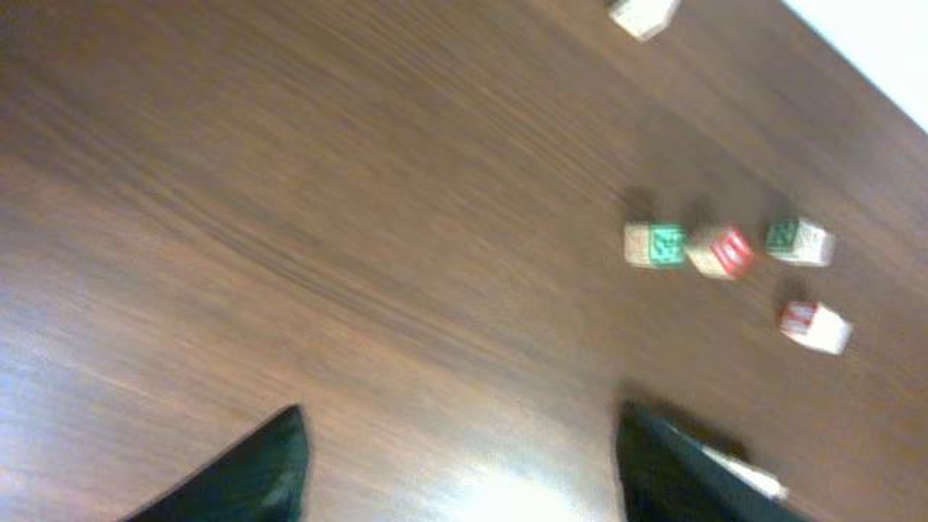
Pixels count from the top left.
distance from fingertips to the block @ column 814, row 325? around 441 mm
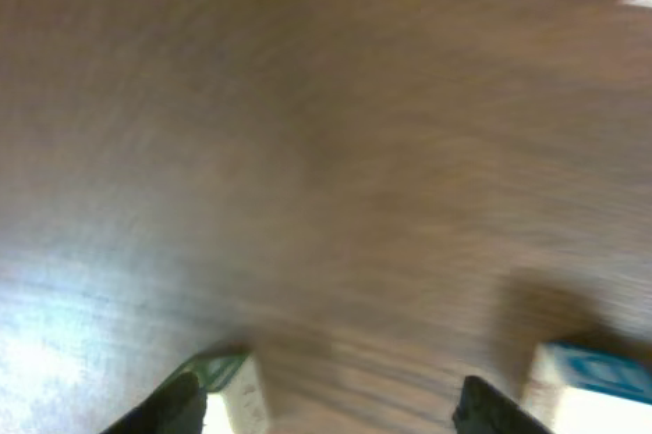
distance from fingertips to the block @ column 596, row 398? around 84 mm
